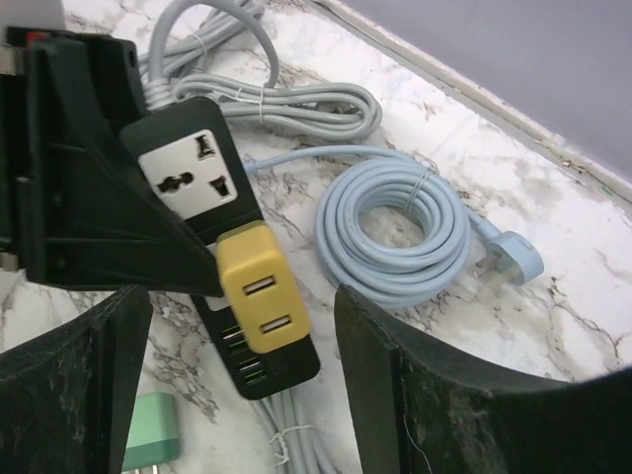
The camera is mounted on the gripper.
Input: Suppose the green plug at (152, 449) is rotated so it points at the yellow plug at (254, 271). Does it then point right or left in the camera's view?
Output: Right
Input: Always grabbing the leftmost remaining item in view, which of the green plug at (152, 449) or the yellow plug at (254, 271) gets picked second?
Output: The yellow plug
